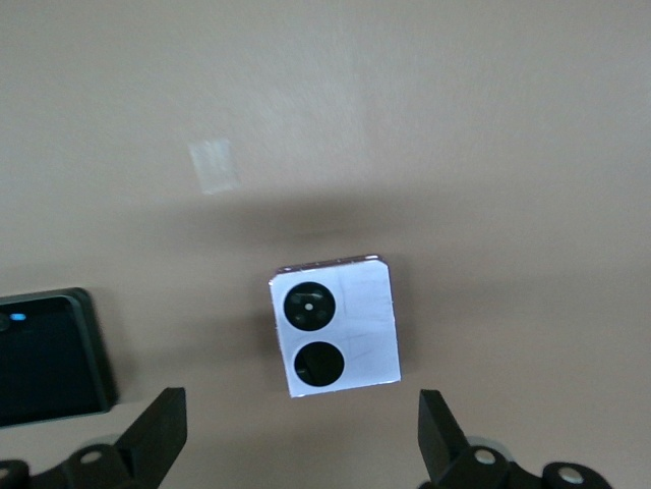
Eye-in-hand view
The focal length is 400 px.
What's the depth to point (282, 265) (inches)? approximately 10.1 inches
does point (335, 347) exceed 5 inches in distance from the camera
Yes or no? yes
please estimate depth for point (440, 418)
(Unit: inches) approximately 4.9 inches
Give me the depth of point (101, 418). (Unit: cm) approximately 27.4 centimetres
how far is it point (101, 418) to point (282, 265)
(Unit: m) approximately 0.170 metres
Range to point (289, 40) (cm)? approximately 22.7 centimetres
